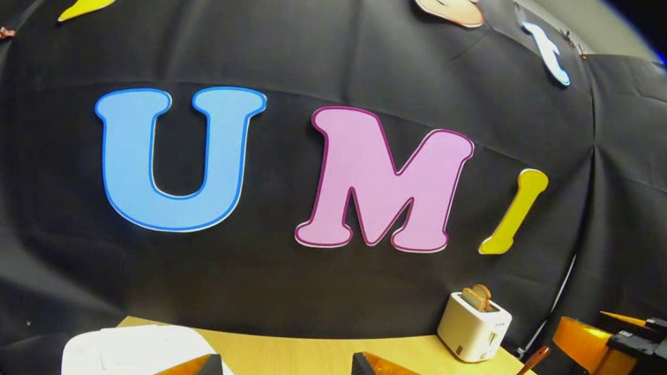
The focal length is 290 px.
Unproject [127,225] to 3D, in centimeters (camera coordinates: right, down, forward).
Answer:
(-41.1, 7.1, 45.5)

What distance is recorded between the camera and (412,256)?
0.615 m

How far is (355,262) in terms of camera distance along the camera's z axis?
23.15 inches

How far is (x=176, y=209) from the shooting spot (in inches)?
18.46

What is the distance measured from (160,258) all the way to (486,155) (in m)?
0.762

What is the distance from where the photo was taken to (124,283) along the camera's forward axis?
48.5 cm

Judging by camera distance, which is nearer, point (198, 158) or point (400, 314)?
point (198, 158)

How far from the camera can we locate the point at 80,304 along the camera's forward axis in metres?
0.453

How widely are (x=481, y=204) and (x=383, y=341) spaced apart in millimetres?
500

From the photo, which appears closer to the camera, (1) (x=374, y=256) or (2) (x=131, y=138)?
(2) (x=131, y=138)

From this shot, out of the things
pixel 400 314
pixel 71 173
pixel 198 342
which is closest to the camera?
pixel 198 342

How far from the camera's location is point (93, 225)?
433 millimetres

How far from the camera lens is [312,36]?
47.3cm

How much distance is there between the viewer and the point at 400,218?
0.576 meters

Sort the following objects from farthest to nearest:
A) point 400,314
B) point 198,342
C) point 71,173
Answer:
point 400,314 → point 71,173 → point 198,342

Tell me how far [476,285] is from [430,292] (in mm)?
156

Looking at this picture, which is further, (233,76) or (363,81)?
(363,81)

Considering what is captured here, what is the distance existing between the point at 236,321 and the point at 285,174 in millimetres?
423

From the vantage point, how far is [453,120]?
548mm

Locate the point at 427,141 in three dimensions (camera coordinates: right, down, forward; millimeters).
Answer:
(189, -108, 541)

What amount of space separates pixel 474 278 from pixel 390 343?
1.036ft

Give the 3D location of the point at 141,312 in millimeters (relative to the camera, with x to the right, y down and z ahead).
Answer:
(-480, 344, 523)

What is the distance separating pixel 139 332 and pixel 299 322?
394 millimetres
